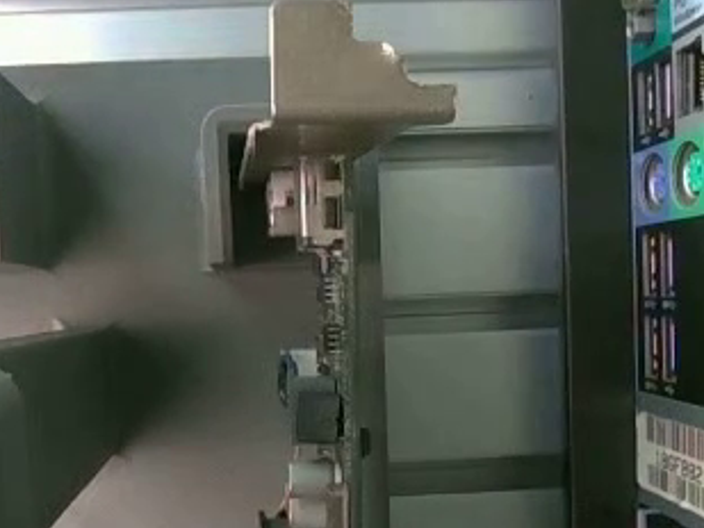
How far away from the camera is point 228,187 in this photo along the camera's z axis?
6.84 inches

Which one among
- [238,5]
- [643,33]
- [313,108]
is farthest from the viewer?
[238,5]

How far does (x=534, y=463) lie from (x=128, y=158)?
0.404ft

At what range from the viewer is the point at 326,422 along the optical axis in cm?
15.0

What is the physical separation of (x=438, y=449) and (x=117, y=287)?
87mm

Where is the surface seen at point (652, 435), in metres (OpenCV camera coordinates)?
(0.066, 0.038, 0.199)

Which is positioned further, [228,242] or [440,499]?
[440,499]

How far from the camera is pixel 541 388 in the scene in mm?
223

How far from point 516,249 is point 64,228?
0.108 m

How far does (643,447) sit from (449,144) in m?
0.084

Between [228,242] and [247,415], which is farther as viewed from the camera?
[247,415]

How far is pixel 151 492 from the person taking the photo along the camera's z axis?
20.7 centimetres

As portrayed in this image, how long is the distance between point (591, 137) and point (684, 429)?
0.067 m

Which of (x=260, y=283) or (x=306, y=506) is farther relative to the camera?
(x=260, y=283)

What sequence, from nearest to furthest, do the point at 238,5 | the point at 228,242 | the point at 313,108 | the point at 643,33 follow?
the point at 313,108
the point at 228,242
the point at 643,33
the point at 238,5

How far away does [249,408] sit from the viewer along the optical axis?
0.692ft

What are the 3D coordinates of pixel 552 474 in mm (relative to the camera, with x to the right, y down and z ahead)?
(49, 52, 223)

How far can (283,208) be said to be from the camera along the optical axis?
15.0 cm

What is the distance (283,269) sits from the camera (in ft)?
0.696

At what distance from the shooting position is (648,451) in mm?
201

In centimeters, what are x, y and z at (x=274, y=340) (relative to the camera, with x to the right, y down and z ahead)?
(-1.9, 1.8, 21.2)

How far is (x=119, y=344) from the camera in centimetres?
20.8

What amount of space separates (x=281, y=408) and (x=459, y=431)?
0.147 ft
